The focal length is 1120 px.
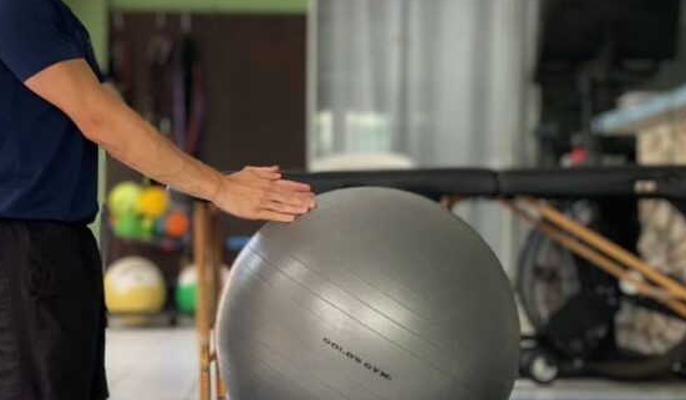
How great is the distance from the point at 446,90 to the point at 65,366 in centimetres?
637

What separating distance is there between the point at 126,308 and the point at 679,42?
176 inches

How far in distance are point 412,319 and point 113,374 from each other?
9.43 feet

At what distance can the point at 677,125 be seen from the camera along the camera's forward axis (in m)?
6.56

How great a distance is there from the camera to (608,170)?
370 centimetres

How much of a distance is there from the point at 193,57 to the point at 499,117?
7.46 feet

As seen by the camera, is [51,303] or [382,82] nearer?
[51,303]

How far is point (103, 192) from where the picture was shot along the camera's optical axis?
7641 millimetres

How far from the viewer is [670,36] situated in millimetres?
8460

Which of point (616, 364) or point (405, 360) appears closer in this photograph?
point (405, 360)

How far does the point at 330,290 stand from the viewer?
6.99 ft

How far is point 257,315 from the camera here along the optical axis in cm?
220

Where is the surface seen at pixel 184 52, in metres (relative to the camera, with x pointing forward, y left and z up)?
(7.97, 1.14, 1.06)

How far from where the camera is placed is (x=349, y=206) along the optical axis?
227 cm

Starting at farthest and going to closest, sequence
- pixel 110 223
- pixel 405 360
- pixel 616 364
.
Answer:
pixel 110 223 → pixel 616 364 → pixel 405 360

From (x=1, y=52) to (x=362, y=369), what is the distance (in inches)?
37.4

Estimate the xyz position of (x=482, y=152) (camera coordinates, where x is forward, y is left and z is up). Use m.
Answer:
(8.35, -1.02, 0.35)

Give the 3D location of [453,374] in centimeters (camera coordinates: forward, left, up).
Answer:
(215, -21, -33)

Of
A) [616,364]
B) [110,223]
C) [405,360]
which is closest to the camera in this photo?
[405,360]

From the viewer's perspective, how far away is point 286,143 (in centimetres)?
817

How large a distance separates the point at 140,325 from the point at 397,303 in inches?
210

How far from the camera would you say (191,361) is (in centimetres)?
521

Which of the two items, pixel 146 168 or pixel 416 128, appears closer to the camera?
pixel 146 168
